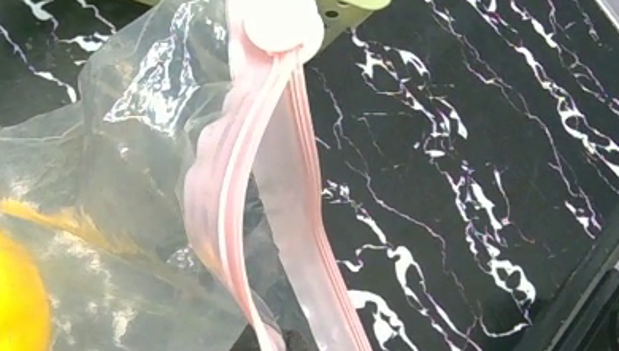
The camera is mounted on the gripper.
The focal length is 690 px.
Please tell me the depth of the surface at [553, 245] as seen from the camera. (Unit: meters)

0.513 m.

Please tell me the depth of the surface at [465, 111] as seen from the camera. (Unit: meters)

0.517 m.

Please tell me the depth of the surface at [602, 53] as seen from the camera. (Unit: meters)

0.614 m.

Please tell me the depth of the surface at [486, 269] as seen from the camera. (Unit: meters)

0.477 m.

